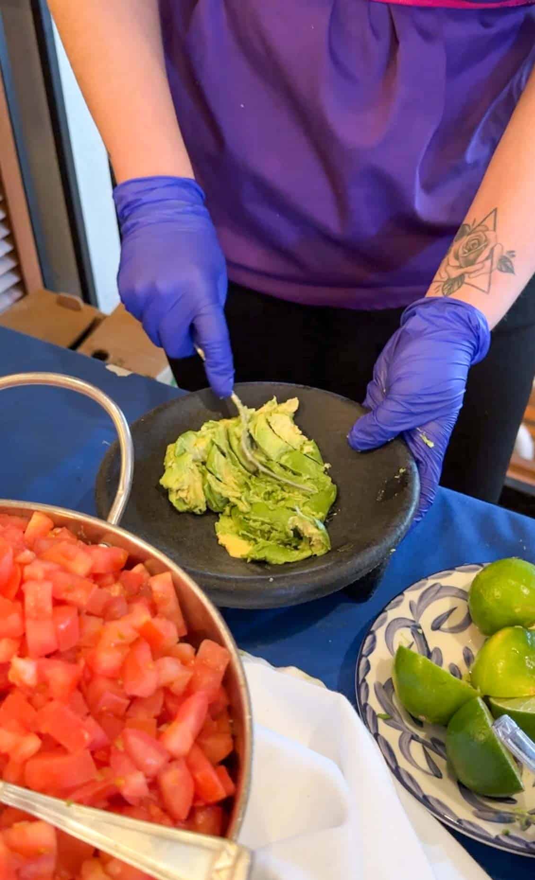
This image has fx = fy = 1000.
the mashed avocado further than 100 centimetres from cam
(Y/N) N.
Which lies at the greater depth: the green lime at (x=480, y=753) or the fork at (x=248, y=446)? The fork.
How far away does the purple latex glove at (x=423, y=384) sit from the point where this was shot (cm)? 70 centimetres.
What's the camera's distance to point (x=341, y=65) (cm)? 74 centimetres.
